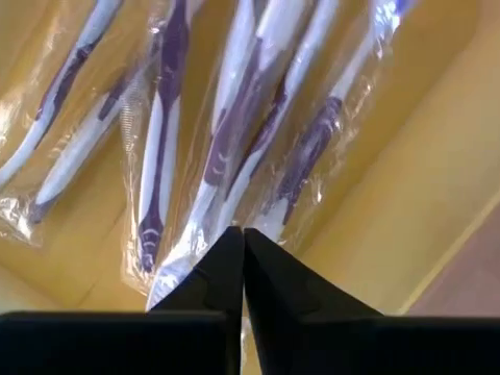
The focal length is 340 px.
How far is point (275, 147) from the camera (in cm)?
14.4
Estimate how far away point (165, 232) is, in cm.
14.8
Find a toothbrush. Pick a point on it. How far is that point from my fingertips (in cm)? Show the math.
Where the fingertips would meet: at (242, 249), depth: about 11.0 cm
Toothbrush: at (164, 120), depth: about 13.7 cm
Forward = object depth - fingertip depth = 13.7 - 11.0 = 2.7 cm
Right of the fingertips: about -2.9 cm
Down from the fingertips: about -4.7 cm
Straight-line distance = sqrt(forward^2 + right^2 + down^2) = sqrt(2.7^2 + (-2.9)^2 + (-4.7)^2) = 6.1 cm
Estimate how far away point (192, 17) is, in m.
0.135
